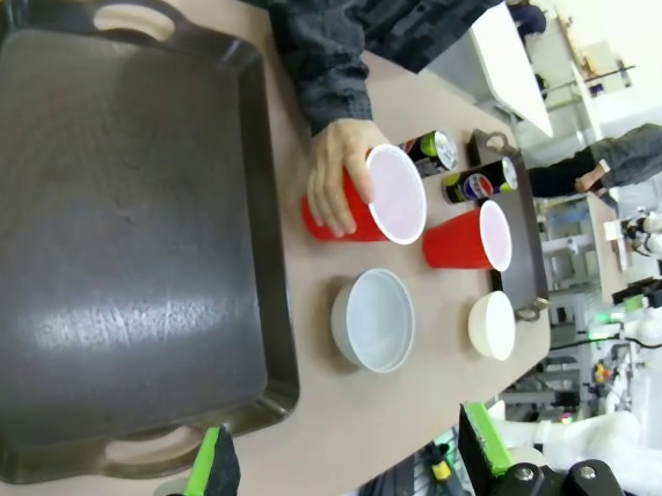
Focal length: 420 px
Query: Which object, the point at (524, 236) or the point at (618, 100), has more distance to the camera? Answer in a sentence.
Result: Depth comparison of the point at (524, 236) and the point at (618, 100): the farther is the point at (618, 100).
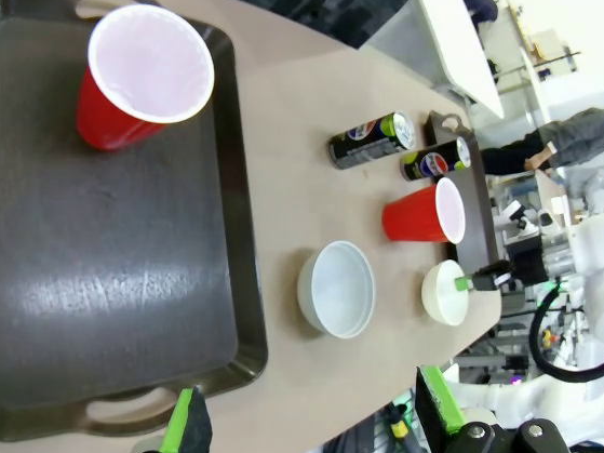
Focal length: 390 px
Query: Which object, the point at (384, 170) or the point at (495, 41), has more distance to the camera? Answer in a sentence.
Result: Depth comparison of the point at (384, 170) and the point at (495, 41): the farther is the point at (495, 41).
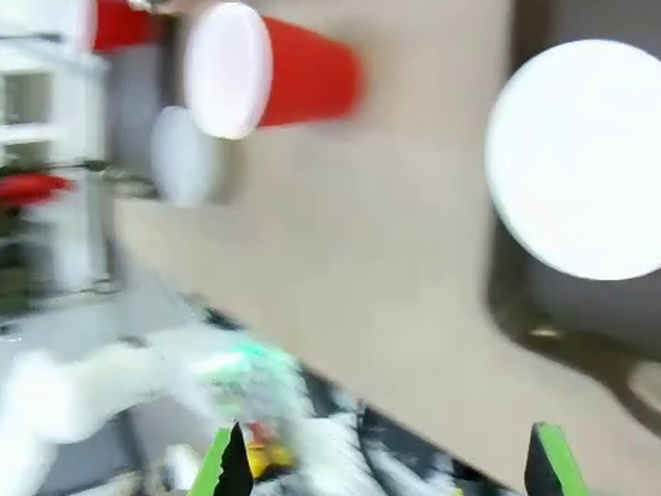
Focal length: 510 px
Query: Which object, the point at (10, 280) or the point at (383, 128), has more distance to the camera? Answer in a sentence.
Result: Depth comparison of the point at (10, 280) and the point at (383, 128): the farther is the point at (10, 280).
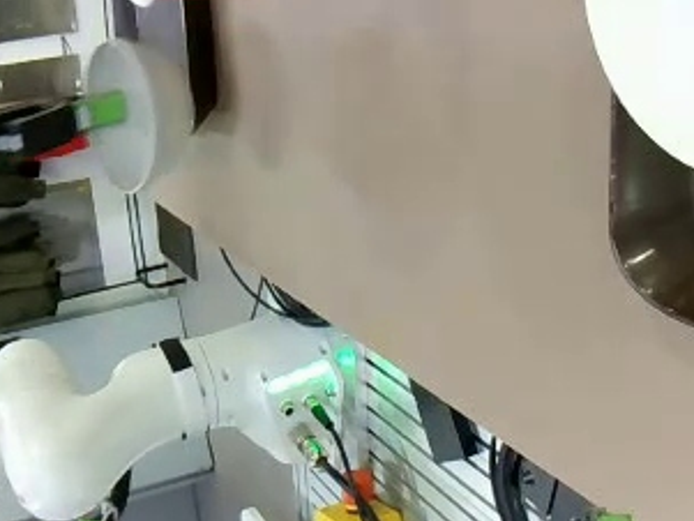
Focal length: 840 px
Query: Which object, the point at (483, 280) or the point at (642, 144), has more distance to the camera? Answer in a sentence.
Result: Depth comparison of the point at (483, 280) and the point at (642, 144): the farther is the point at (483, 280).
